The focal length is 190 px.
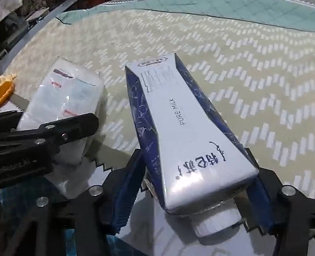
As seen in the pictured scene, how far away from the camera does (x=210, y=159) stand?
86 mm

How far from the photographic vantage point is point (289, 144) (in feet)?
0.401

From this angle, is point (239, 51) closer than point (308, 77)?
No

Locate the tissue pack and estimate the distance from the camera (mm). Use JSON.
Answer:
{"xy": [63, 100], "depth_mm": 152}

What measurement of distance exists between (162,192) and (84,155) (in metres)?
0.111

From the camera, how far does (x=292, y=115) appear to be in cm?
13.4

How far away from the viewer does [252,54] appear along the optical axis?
0.195 meters

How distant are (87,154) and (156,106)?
0.094 meters

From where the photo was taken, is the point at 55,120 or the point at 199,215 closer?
the point at 199,215

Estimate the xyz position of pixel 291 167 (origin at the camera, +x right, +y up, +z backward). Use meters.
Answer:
(0.093, -0.031, -0.111)

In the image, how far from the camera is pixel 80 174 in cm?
16.0

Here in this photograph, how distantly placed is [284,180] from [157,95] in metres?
0.104

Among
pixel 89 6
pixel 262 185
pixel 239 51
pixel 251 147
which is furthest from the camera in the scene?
pixel 89 6

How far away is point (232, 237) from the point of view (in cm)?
10.0

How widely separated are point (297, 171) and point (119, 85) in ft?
0.651

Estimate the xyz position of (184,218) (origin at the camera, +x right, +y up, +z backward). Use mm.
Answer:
(15, -60, -117)

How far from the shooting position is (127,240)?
0.388 ft

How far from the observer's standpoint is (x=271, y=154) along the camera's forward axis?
123mm
